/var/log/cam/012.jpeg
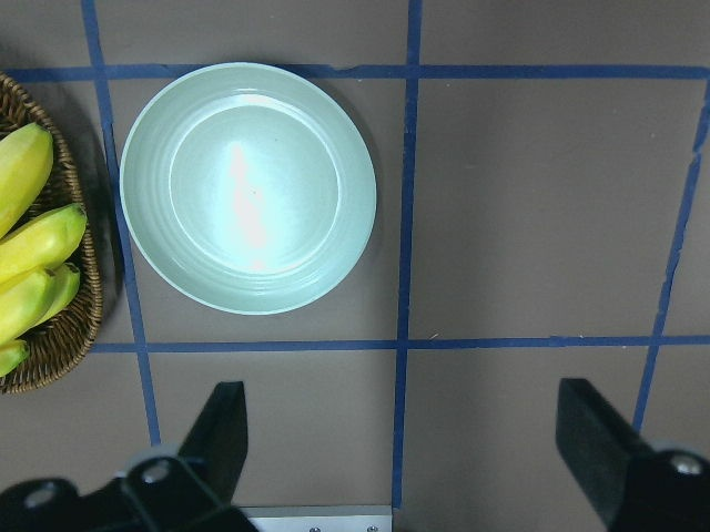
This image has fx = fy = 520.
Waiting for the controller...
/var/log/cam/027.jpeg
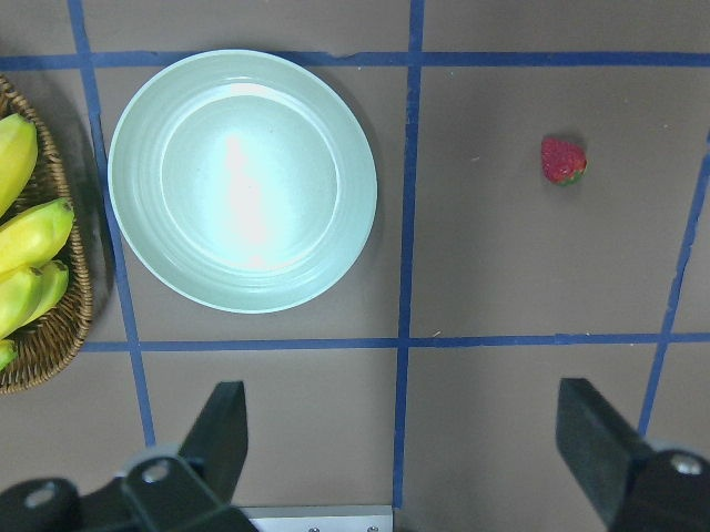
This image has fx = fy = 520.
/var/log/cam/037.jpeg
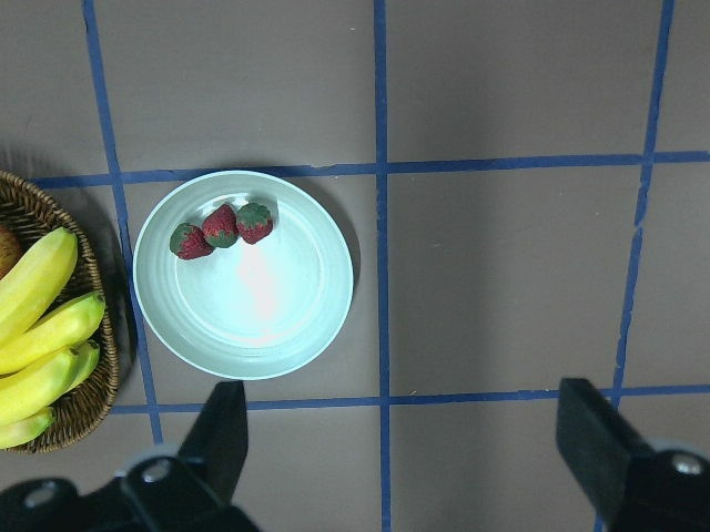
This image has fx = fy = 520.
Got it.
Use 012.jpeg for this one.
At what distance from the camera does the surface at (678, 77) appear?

Its depth is about 40.5 cm.

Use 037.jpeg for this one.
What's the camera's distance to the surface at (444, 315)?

I'd say 50.7 cm.

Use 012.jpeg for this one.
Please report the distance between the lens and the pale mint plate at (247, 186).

Somewhere near 41.8 cm.

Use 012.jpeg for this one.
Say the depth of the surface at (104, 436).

50.5 cm, roughly.

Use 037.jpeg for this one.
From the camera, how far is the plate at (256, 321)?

I'd say 49.9 cm.

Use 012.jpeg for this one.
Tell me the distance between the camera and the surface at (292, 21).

Approximately 38.3 cm.

